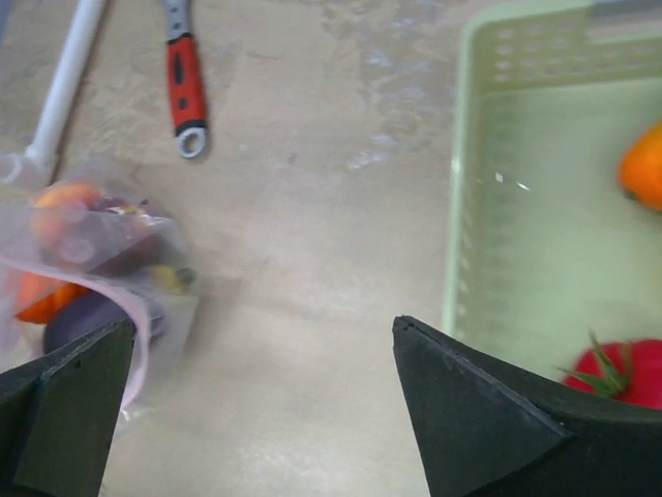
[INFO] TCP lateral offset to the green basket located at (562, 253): right: 198 mm
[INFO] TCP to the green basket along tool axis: 121 mm
